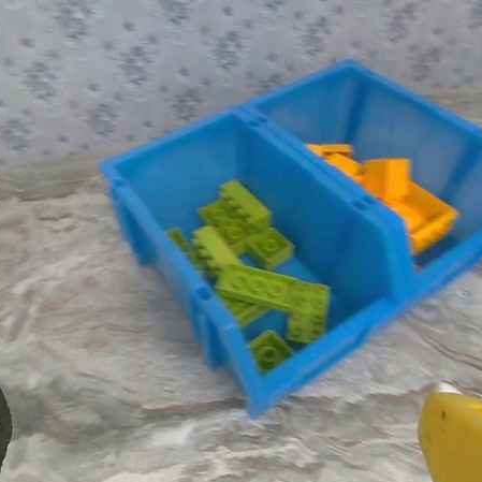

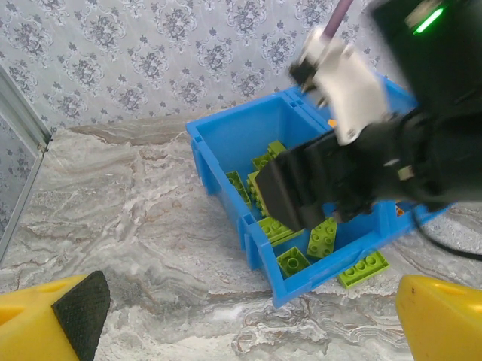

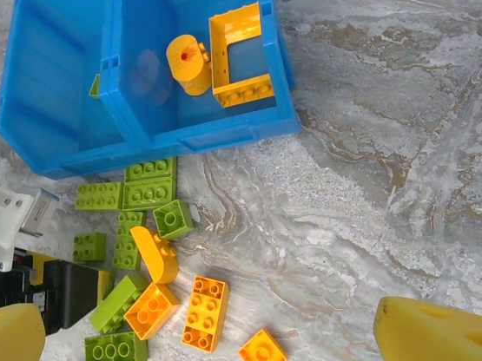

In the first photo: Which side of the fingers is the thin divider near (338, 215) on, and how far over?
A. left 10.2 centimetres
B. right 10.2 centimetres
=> B
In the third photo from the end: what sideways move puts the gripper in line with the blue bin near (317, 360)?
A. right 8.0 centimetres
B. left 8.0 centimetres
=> A
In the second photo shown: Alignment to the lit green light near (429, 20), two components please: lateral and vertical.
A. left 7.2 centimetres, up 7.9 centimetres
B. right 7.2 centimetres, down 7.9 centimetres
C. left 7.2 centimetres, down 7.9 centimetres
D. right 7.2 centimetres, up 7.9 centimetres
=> D
